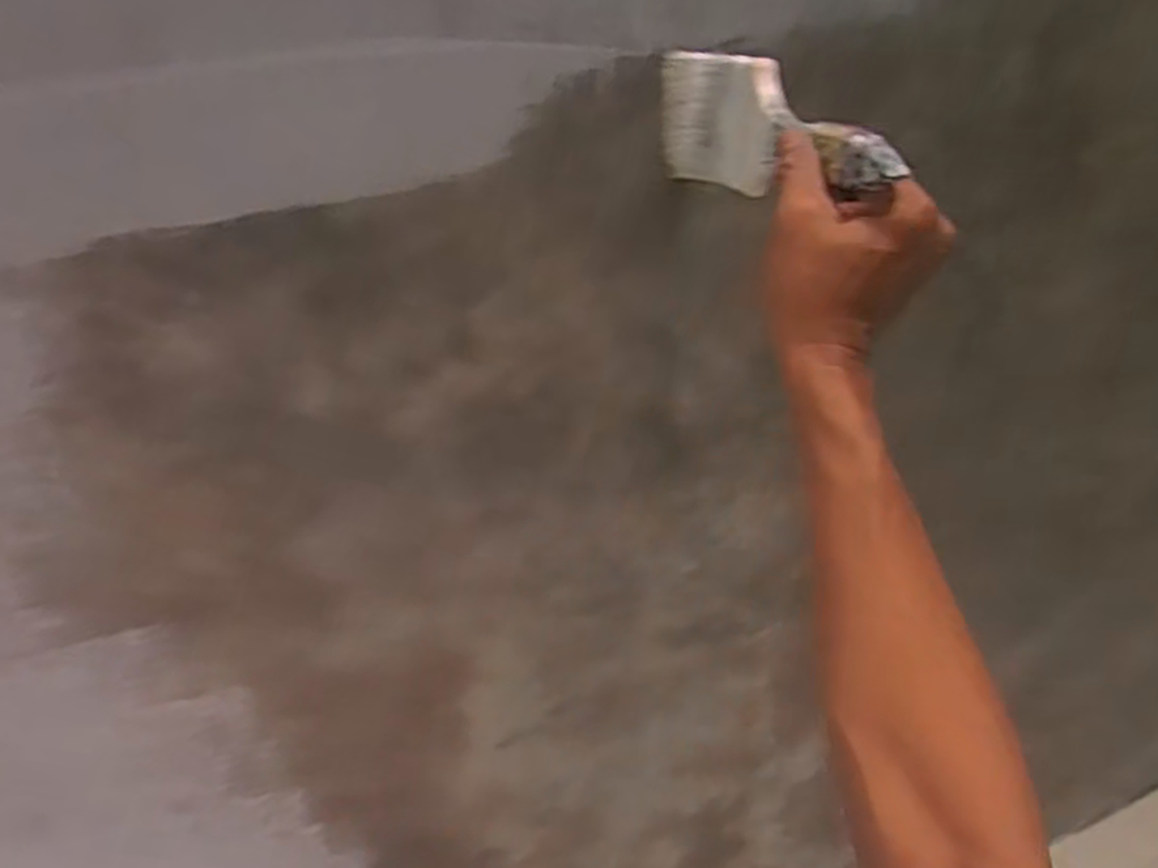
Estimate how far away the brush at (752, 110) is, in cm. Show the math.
Edge pixels: (662, 146), (909, 167)
Physical span across the line of sight ≈ 13.3 cm
Span in pixels = sqrt((909 - 662)^2 + (167 - 146)^2) = 248 px
Focal length ≈ 910 px
Distance from the camera = focal length * physical span / span in pixels = 910 * 13.3 / 248 = 48.8 cm
